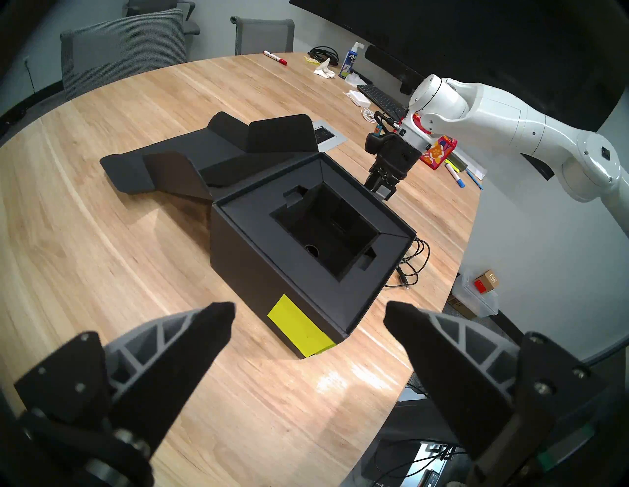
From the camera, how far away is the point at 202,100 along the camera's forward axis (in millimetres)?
632

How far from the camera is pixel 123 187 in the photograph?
35.9 cm

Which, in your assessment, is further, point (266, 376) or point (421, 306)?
point (421, 306)

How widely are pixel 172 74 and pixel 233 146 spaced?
434 millimetres

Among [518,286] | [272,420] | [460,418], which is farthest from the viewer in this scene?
[518,286]

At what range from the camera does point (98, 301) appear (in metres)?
0.292

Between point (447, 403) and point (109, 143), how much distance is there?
2.171 feet

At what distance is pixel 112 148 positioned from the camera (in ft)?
1.431

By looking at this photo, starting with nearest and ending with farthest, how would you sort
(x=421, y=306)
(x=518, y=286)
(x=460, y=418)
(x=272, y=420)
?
1. (x=460, y=418)
2. (x=272, y=420)
3. (x=421, y=306)
4. (x=518, y=286)

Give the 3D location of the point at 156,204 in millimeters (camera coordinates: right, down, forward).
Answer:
(-283, -67, 407)

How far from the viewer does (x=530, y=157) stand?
918 millimetres

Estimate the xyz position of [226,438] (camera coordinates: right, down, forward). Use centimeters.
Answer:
(-11.0, 25.0, 26.5)

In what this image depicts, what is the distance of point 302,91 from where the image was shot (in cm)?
88.9

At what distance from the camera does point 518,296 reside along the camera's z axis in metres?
1.456

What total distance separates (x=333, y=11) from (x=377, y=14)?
243mm

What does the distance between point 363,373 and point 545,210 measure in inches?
57.25

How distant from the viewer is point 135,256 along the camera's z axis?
34.6cm

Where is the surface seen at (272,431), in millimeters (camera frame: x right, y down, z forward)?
(-54, 253, 288)

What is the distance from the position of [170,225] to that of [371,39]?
1.291 metres

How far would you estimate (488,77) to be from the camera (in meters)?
0.874

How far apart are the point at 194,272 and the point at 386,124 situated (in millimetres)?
973

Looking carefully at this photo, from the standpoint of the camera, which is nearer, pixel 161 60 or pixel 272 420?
pixel 272 420
